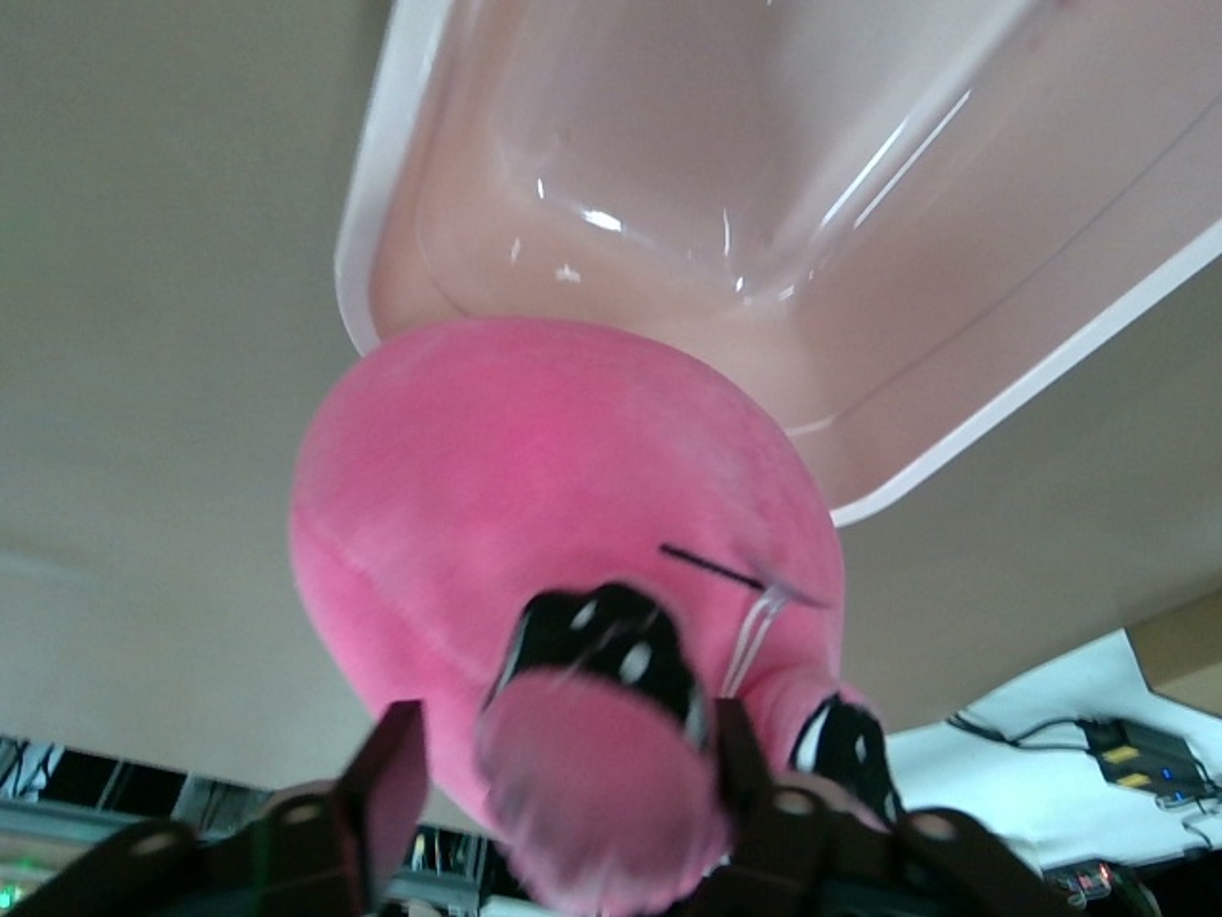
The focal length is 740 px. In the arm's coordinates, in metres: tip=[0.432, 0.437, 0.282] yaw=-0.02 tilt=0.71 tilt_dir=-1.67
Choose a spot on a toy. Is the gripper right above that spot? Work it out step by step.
Toy: at (562, 539)
Where the gripper would land: (623, 165)
Offset right in the picture ≈ -0.005 m
Offset up in the picture ≈ 0.012 m (measured in the arm's xy plane; from this camera angle, the point appears below the landing spot)
Picture right, in the arm's axes = (cos(yaw), sin(yaw)) = (cos(-0.02), sin(-0.02)) = (1.000, -0.020)
Picture up, in the arm's axes = (-sin(yaw), cos(yaw)) = (0.020, 1.000)
Move = offset right * picture right + offset up * picture up = -0.005 * (1.000, -0.020) + 0.012 * (0.020, 1.000) = (-0.005, 0.012) m
Target = tip + move = (0.432, 0.437) + (-0.005, 0.012) = (0.427, 0.449) m
Length of the move = sqrt((-0.005)^2 + 0.012^2) = 0.013 m
Lined up (within 0.02 m)? 0.013 < 0.02, so yes
